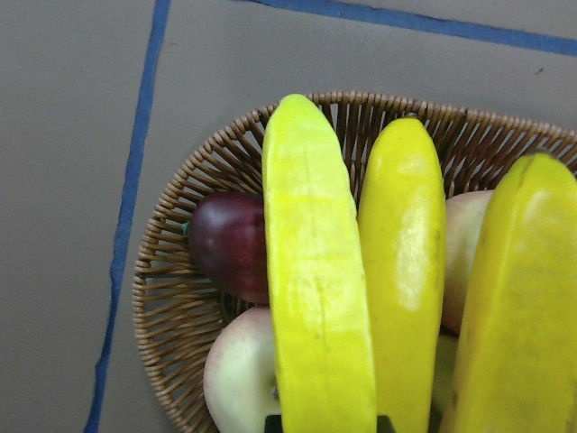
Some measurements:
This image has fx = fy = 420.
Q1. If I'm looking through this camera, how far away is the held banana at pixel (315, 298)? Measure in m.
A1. about 0.119 m

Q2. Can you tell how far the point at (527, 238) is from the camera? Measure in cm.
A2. about 15.5 cm

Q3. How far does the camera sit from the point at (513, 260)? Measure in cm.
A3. about 15.5 cm

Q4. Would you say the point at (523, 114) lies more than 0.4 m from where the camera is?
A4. no

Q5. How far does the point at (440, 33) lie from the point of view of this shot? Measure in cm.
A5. about 26.0 cm

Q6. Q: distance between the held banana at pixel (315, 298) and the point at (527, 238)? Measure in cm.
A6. about 9.0 cm

